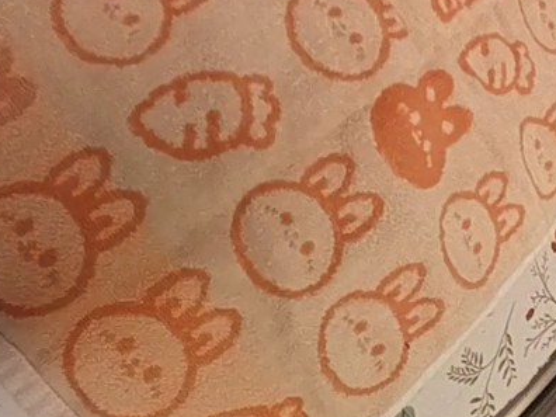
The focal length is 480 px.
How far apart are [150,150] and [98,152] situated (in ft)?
0.065

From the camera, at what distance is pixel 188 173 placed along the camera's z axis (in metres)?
0.181

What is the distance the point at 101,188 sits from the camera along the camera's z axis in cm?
16.8

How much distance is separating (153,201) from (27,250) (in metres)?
0.051

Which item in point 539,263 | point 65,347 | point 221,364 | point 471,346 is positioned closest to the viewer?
point 65,347

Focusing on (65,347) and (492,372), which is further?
(492,372)

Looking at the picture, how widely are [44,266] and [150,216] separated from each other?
44 millimetres

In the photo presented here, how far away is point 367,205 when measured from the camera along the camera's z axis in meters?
0.207

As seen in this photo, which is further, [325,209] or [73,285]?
[325,209]

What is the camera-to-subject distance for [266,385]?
0.615 ft

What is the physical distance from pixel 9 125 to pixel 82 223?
0.155 ft

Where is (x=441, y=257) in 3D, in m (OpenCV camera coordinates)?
(0.079, 0.023, 0.222)

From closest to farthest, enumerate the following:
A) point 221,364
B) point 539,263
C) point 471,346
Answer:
point 221,364
point 471,346
point 539,263

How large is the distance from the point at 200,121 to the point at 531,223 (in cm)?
19.0

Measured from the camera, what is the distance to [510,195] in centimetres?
24.1

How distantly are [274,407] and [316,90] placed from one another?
0.135 metres

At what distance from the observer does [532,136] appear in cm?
25.1

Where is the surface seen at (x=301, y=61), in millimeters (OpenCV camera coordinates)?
(11, -63, 200)

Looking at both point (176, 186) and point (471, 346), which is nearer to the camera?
point (176, 186)

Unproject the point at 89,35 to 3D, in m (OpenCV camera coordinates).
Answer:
(-0.072, -0.069, 0.169)

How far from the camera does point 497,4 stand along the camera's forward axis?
24.9cm

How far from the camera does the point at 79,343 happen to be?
0.532 feet

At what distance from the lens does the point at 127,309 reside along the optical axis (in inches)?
6.67
